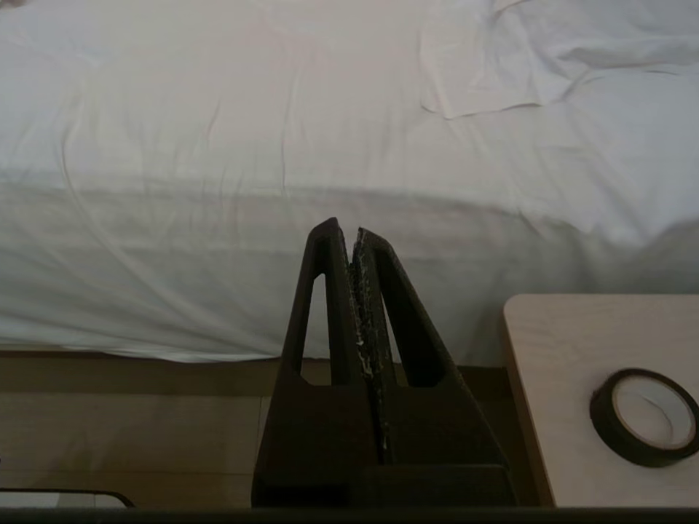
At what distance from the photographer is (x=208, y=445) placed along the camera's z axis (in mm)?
720

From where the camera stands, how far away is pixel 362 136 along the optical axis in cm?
37.3

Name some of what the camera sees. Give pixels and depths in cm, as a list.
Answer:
- pale wooden bedside table [614,343]: 35.3 cm

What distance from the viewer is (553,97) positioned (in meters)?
0.389

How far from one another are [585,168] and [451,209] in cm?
10.8

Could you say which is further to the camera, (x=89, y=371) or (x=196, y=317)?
(x=89, y=371)

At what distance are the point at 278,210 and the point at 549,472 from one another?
25.3cm

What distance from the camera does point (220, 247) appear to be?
0.386 meters

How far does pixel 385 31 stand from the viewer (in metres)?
0.447

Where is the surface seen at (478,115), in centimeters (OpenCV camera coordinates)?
(10.0, -11.6, 38.3)

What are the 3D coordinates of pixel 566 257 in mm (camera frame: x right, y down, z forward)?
(173, -3, 394)

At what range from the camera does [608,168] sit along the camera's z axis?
379 mm

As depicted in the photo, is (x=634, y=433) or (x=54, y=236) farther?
(x=54, y=236)

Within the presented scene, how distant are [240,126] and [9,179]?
189 mm

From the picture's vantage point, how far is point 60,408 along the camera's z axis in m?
0.748

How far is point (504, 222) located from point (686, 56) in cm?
20.8

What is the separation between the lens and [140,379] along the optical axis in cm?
78.2

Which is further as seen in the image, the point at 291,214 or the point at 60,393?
the point at 60,393
